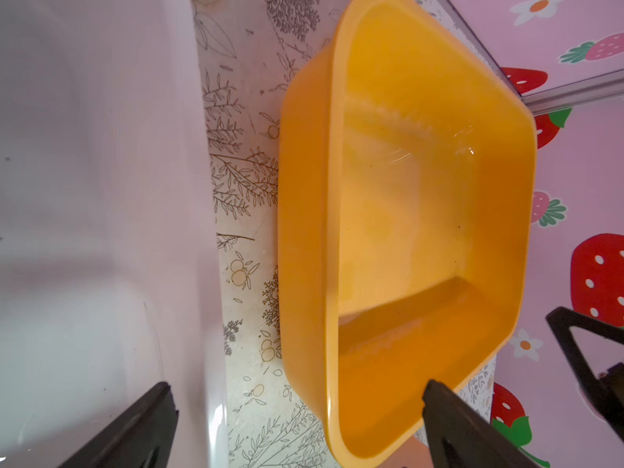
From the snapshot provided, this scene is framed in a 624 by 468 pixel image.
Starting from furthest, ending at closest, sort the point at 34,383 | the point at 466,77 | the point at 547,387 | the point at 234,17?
the point at 547,387 → the point at 466,77 → the point at 234,17 → the point at 34,383

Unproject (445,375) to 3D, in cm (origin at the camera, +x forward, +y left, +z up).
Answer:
(23.9, -12.1, -12.2)

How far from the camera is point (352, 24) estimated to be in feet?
0.419

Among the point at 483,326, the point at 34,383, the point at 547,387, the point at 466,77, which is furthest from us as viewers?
the point at 547,387

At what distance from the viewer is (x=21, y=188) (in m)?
0.101

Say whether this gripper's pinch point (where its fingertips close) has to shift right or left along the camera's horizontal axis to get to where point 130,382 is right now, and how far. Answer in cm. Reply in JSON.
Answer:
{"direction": "left", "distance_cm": 9.0}

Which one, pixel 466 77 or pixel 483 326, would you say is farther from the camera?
pixel 483 326

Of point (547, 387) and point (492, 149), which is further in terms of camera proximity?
point (547, 387)

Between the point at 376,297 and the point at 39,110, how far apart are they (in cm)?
25.3

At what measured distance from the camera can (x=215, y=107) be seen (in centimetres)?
14.9

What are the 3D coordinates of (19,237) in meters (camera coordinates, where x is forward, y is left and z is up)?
(0.101, 0.119, -0.001)

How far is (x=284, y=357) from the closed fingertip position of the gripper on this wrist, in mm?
79

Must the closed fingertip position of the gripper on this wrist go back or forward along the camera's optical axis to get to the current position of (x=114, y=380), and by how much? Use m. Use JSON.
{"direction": "forward", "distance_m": 0.030}

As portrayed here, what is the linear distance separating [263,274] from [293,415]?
0.362 ft

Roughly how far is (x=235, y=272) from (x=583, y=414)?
723 millimetres

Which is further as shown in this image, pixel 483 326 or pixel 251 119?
pixel 483 326

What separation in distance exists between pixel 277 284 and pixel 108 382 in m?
0.103

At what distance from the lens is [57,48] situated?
104mm

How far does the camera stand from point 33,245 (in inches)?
4.08

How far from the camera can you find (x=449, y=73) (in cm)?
21.1

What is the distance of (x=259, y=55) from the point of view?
16.5 centimetres

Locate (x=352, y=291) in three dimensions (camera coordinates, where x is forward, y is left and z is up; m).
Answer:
(0.232, -0.035, -0.049)

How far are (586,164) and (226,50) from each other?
689mm

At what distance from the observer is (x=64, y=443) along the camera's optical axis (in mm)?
112

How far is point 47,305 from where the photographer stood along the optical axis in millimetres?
107

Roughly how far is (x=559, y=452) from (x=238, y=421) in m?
0.712

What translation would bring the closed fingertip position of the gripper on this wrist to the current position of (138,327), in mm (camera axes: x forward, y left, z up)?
(36, 85, 8)
